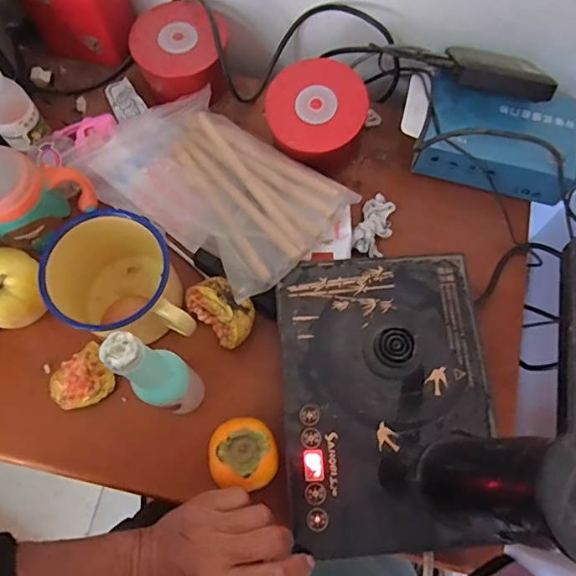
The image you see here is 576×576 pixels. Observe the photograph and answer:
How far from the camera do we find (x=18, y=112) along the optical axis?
528mm

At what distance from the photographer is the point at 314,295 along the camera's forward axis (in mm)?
477

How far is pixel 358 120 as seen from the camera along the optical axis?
0.508 metres

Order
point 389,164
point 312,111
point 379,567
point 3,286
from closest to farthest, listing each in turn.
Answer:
point 3,286 → point 312,111 → point 389,164 → point 379,567

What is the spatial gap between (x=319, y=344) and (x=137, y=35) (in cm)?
39.6

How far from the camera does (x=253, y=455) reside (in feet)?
1.406

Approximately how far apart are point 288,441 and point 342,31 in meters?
0.449

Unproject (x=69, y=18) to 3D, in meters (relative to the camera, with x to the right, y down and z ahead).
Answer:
(-0.246, -0.302, 0.562)

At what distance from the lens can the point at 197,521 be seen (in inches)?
14.93

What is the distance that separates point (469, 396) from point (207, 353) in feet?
0.817

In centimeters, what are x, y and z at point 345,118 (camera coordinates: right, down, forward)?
(5.8, -17.3, 51.0)

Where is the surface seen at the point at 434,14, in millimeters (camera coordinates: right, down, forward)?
(162, -301, 549)

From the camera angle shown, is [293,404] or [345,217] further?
[345,217]

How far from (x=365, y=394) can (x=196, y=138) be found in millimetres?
324

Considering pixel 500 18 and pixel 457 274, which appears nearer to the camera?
pixel 457 274

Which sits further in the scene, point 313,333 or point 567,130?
point 567,130

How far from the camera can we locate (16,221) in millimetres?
452

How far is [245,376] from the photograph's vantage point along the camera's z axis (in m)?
0.488

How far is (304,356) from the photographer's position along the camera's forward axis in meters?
0.453

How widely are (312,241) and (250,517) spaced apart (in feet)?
0.817

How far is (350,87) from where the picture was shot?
1.686 feet

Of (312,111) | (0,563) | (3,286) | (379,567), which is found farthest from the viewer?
(379,567)

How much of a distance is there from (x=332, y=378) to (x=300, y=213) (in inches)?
6.40
